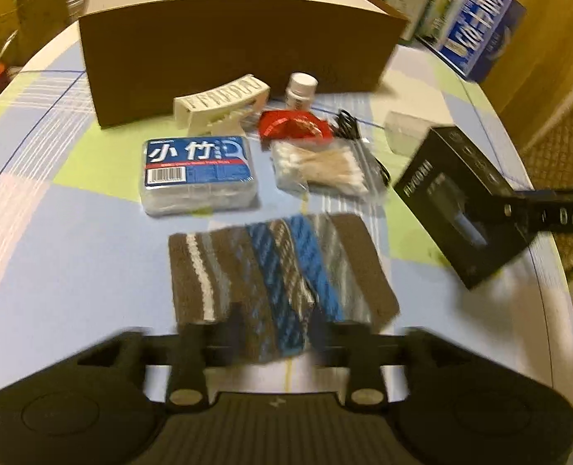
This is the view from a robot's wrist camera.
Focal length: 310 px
> Estimate how far from the lens the white rack seen at (222, 104) is. A rough figure will do.
The distance between the lens and the white rack seen at (222, 104) is 24 centimeters.
> between the knitted cloth seen at (276, 261) and the red packet seen at (294, 124) which is further from camera
Comparing the red packet seen at (294, 124) and the knitted cloth seen at (276, 261), the more distant object is the red packet.
> Tell me the distance between the surface at (151, 230) and the white rack seen at (222, 104). A rough figure will do.
The white rack seen at (222, 104) lies at a distance from the surface at (151, 230) of about 12 centimeters.
> What distance is the blue floss-pick pack seen at (197, 174) from the camera at? A rough figure will do.
From the lens, the blue floss-pick pack seen at (197, 174) is about 21 centimeters away.
> Going by depth from the camera, is the cardboard box seen at (235, 54) the nearer one relative to the surface at (195, 22)?
no
> What is the depth value of the black box seen at (464, 203)? A rough figure will do.
The black box seen at (464, 203) sits 23 centimeters from the camera.
